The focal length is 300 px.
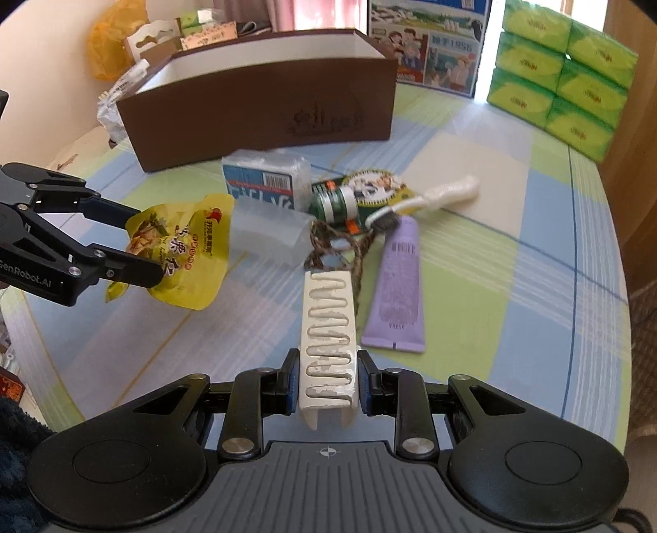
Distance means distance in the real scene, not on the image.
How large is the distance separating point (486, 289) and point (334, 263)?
0.13 m

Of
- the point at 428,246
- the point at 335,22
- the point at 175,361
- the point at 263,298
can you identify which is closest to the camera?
the point at 175,361

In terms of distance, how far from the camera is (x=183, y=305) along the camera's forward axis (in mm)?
178

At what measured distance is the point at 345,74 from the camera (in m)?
0.28

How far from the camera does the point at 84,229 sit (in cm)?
29.2

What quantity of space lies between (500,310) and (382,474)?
0.22 metres

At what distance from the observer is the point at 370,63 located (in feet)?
0.90

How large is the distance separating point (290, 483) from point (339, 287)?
0.11 metres

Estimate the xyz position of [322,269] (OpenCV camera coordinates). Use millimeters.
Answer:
(-5, -11, 243)

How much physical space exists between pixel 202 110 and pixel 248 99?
2.20 inches

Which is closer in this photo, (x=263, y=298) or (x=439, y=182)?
(x=263, y=298)

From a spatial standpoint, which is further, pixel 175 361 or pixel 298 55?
pixel 298 55

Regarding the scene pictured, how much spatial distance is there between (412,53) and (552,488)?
0.64 metres

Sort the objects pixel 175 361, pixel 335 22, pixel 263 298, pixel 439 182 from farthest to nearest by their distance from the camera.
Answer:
pixel 335 22 > pixel 439 182 > pixel 263 298 > pixel 175 361

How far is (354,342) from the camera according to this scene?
0.426 ft

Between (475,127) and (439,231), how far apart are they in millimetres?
270

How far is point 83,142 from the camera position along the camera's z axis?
3.553 ft

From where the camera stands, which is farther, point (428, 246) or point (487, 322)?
point (428, 246)

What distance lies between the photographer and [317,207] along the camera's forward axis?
0.860ft

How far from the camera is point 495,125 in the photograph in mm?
413

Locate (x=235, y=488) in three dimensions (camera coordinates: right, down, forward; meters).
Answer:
(-0.017, 0.036, 0.044)

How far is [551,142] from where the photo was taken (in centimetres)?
39.9

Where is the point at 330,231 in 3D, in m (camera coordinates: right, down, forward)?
(0.002, -0.042, 0.247)
